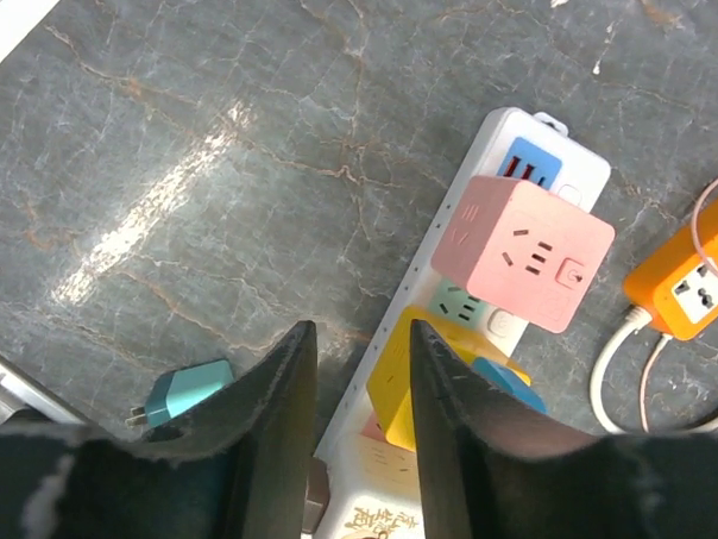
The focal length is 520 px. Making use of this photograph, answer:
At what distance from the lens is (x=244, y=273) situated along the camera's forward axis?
1.023 ft

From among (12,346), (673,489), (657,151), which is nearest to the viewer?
(673,489)

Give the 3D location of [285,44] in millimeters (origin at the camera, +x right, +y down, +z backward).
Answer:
(-41, -125, -286)

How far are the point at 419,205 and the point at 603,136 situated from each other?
0.129 metres

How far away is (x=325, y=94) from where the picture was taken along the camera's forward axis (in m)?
0.295

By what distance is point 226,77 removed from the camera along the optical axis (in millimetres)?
285

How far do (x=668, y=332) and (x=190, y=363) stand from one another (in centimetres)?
31.7

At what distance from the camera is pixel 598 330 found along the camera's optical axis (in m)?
0.360

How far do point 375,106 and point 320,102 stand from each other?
1.26 inches

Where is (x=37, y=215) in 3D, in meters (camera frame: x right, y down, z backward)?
(-0.179, -0.030, -0.287)

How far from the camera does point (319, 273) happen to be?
31.9cm

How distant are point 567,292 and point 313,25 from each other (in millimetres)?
198

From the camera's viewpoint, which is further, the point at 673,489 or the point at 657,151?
the point at 657,151

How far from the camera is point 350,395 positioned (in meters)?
0.325

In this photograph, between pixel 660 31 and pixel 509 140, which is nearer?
pixel 509 140

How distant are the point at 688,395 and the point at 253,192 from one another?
1.165 ft

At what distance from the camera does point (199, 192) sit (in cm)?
29.7

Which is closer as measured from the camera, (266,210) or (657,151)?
(266,210)

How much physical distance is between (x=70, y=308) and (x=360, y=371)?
0.176 meters

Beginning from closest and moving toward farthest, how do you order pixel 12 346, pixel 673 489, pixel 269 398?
pixel 673 489
pixel 269 398
pixel 12 346

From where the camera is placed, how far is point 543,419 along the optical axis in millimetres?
79

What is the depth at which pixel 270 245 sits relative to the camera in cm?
31.0

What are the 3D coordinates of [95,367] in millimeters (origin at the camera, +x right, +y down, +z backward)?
(-159, 59, -311)
